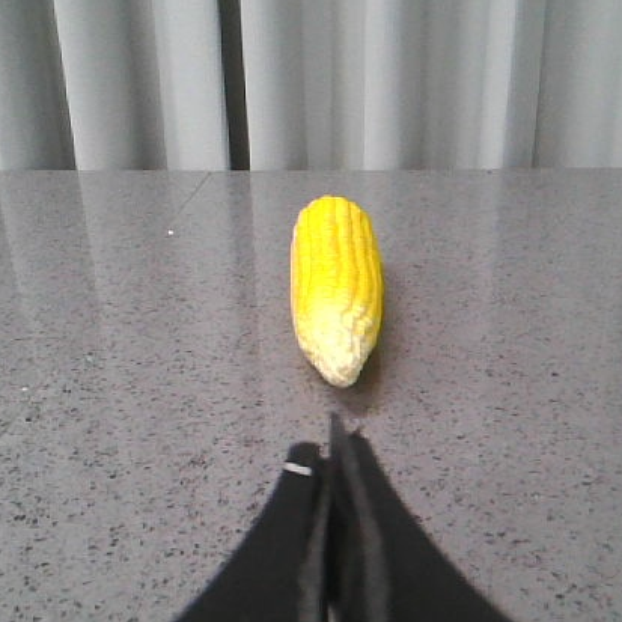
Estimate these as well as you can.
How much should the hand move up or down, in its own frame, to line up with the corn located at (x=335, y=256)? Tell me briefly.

It's 3.9cm down in the gripper's frame.

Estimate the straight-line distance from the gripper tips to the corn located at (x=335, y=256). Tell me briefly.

I estimate 24.9cm.

